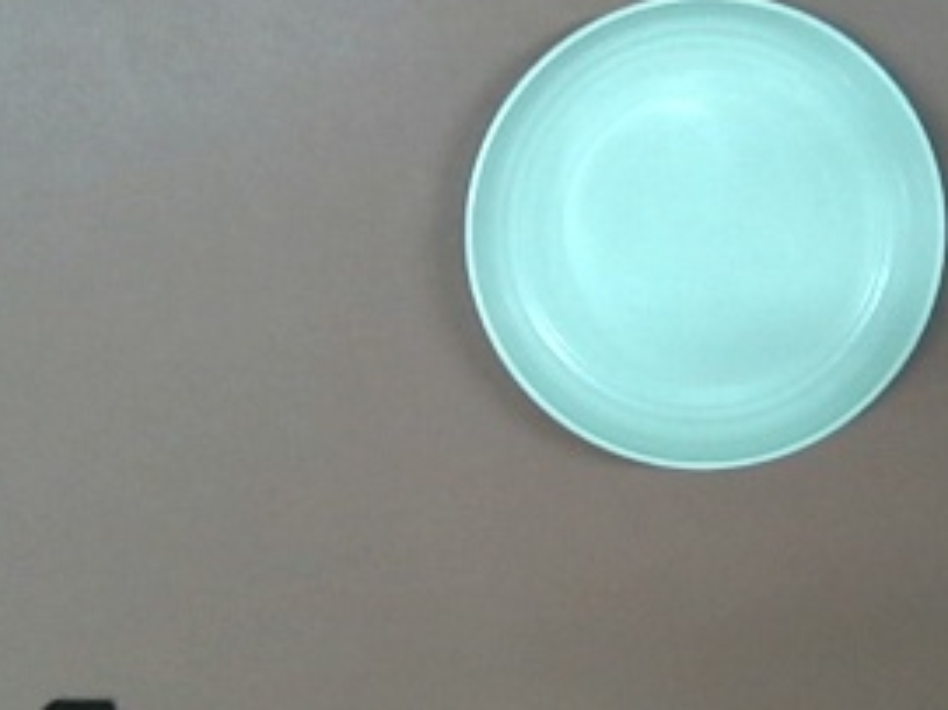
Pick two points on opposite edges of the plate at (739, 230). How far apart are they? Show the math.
Real span ≈ 18.3 cm
Opposite edges: (467, 230), (946, 230)
Span in pixels = 946 − 467 = 479 px
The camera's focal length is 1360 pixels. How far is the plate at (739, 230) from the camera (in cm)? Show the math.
Distance = focal length × real span / span in pixels = 1360 × 18.3 / 479 = 52.0 cm
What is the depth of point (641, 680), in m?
0.563
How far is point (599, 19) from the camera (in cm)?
51.8
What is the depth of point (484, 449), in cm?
55.2
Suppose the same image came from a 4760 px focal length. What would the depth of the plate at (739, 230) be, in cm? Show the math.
Distance = focal length × real span / span in pixels = 4760 × 18.3 / 479 = 181.9 cm
